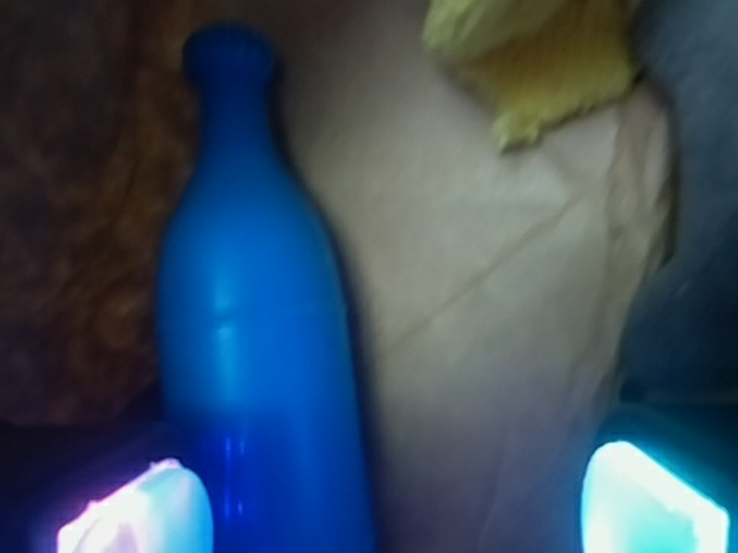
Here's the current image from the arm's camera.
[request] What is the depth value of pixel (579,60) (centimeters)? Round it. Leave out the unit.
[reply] 7
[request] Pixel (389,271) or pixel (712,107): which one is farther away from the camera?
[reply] pixel (389,271)
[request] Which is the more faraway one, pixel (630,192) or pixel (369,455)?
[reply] pixel (369,455)
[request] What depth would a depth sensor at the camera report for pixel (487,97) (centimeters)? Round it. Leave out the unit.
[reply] 8
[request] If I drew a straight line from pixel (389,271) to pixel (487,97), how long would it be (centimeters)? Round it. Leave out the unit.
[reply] 3
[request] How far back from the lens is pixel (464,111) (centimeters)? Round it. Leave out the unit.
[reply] 8
